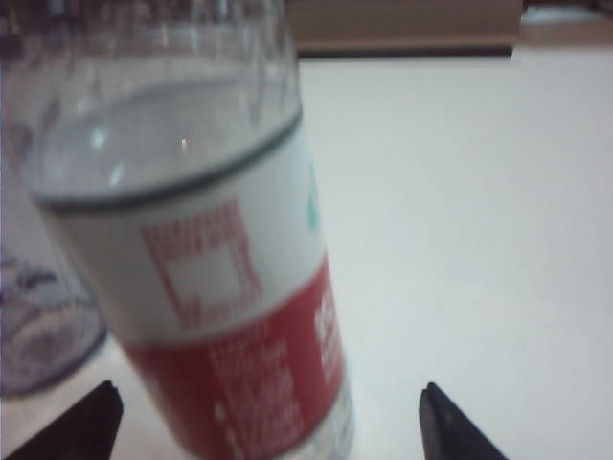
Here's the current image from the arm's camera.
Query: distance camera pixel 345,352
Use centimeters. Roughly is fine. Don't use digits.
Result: twenty centimetres
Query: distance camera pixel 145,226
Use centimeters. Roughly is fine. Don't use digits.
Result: eight centimetres
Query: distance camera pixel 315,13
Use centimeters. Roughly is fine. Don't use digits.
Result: sixty-three centimetres
